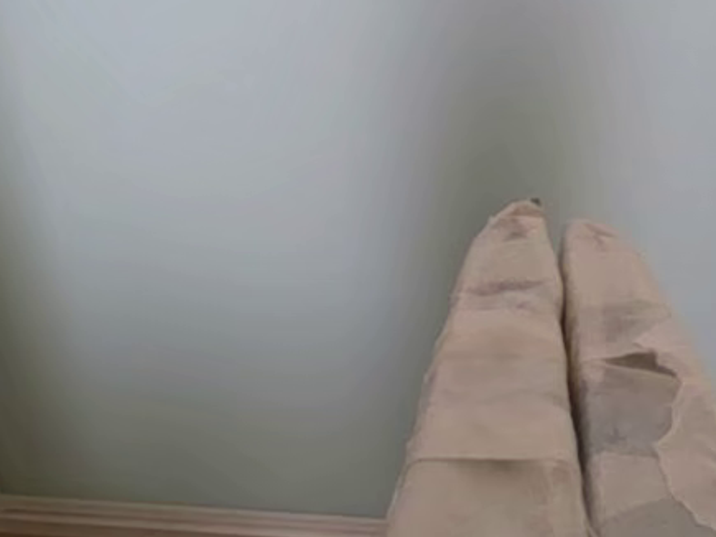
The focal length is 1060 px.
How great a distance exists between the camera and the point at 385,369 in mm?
760

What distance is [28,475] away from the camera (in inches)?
33.94

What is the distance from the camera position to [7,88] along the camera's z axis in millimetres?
667

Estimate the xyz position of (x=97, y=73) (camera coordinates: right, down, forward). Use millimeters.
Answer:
(-153, -116, 654)

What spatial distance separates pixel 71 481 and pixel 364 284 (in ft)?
1.034

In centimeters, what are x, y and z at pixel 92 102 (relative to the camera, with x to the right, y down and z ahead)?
(-15.9, -10.0, 66.6)

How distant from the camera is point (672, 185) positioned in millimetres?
649

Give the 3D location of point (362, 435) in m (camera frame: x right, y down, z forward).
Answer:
(0.005, 0.126, 0.801)

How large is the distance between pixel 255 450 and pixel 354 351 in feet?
0.420

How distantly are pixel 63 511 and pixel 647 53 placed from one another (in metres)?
0.583

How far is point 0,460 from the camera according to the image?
2.804ft

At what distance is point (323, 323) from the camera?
2.435 feet

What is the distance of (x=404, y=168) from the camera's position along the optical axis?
2.184 feet

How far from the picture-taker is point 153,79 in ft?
2.139

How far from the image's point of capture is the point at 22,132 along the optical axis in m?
0.684

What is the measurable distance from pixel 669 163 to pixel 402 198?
167mm
